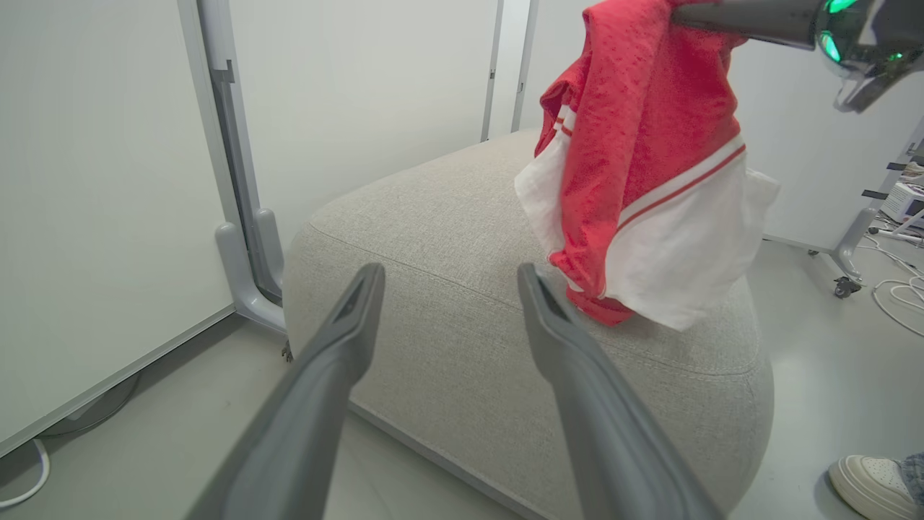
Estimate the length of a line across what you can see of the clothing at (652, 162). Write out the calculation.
True span ≈ 21.5 cm
Edges: (598, 320), (698, 30)
Span in pixels = sqrt((698 - 598)^2 + (320 - 30)^2) = 307 px
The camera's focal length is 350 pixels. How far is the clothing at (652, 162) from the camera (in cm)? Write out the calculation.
Distance = focal length * true span / span in pixels = 350 * 21.5 / 307 = 24.5 cm
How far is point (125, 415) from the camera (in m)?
0.54
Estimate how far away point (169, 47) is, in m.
0.47
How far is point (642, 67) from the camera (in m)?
0.21
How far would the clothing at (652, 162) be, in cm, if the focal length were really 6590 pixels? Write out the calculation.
Distance = focal length * true span / span in pixels = 6590 * 21.5 / 307 = 461.5 cm
